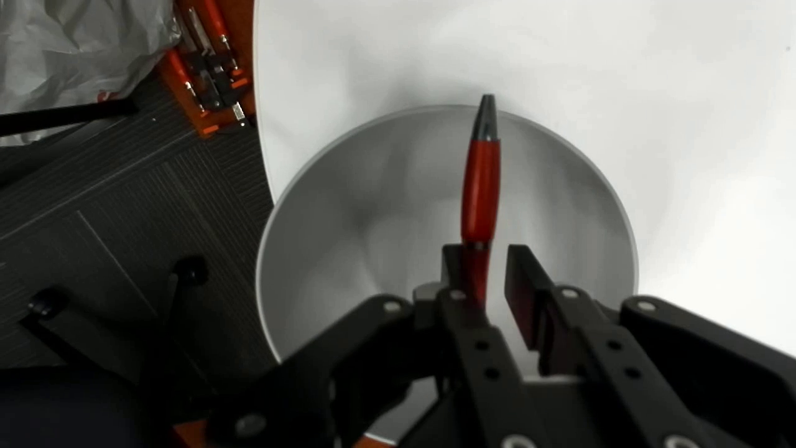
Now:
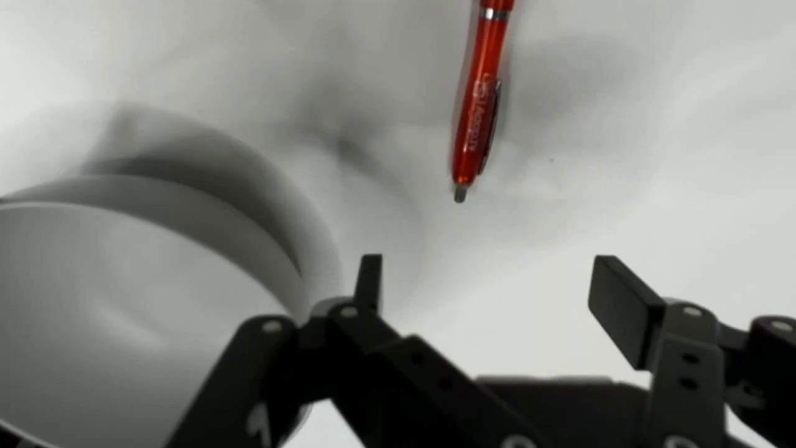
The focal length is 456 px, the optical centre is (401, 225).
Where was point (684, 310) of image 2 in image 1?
on the gripper
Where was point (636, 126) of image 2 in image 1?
out of view
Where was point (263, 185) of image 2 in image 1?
hidden
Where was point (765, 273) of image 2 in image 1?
out of view
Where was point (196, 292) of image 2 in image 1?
hidden
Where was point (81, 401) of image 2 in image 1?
hidden
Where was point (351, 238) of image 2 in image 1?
hidden
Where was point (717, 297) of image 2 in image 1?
out of view
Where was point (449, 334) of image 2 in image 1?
[700, 273]
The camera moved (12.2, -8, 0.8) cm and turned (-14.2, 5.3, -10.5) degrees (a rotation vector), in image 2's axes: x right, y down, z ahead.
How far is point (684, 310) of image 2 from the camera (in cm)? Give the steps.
Same point in image 1: it moves with the camera, so can't triangulate
Depth ≈ 12.0 cm
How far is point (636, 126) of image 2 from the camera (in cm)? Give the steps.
Same point in image 1: out of view, so can't triangulate
Depth ≈ 20.7 cm
